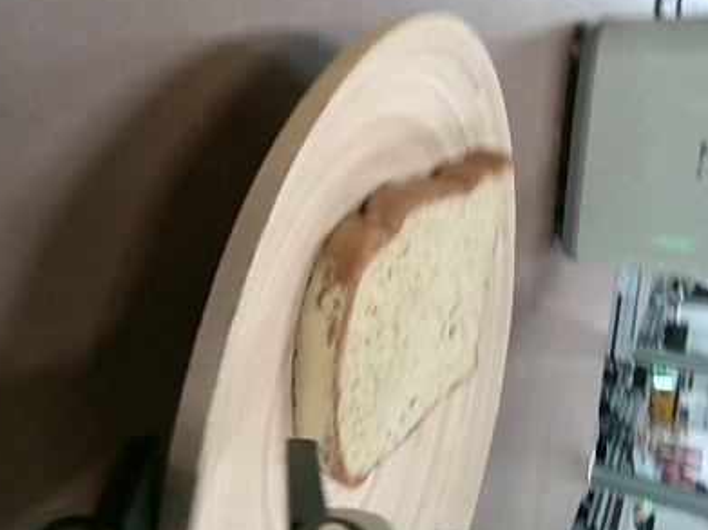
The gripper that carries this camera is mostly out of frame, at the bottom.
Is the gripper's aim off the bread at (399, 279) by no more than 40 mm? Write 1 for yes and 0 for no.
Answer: 0
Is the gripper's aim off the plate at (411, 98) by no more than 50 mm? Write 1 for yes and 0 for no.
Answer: 0
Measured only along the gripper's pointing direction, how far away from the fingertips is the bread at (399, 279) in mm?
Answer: 98 mm
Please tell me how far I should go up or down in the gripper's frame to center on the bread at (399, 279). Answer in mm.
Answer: 40 mm up
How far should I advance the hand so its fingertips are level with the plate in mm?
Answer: 102 mm
